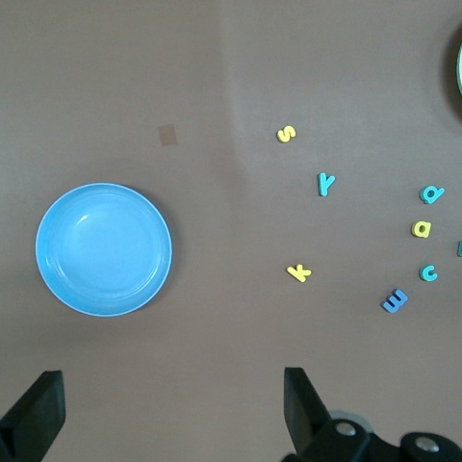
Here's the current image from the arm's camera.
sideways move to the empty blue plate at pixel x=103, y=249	Left 13.6 cm.
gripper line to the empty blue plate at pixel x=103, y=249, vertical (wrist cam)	Up 0.5 cm.
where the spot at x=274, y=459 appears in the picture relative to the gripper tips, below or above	Below.
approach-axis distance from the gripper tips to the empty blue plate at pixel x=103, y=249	40.4 cm.
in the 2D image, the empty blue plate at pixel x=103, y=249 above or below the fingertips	Above.
